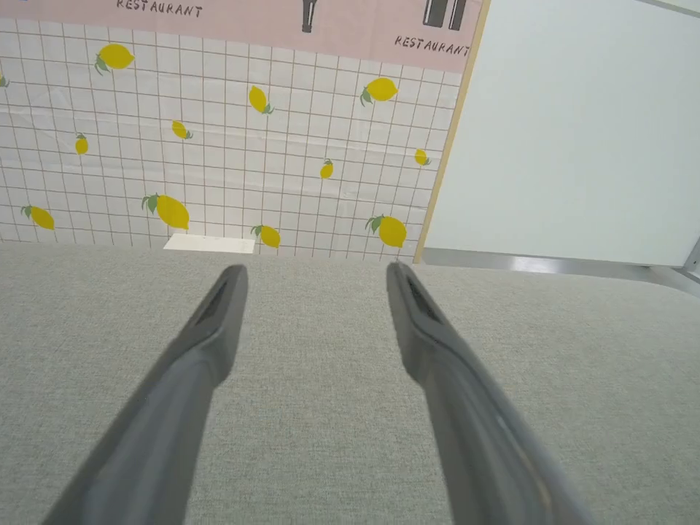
From the look of it, the point at <407, 240> is 1035 millimeters from the camera.
Of the point at <178, 260> and the point at <518, 160>, the one sitting further away is the point at <518, 160>.
In camera coordinates, the point at <200, 115> has a depth of 778 millimeters.
The camera's distance to the point at <272, 343> is greater than its distance to the point at <284, 501> by 101 millimeters.
The point at <245, 138> has a depth from the camera of 821 millimeters.
The straight-line distance between the point at <200, 115> and the point at <518, 160> is 933 millimeters.
The straight-line distance between the point at <245, 138> and the point at <407, 240> is 520 millimeters.
The straight-line distance between the point at <272, 343> and the point at <284, 501> is 123 millimeters.
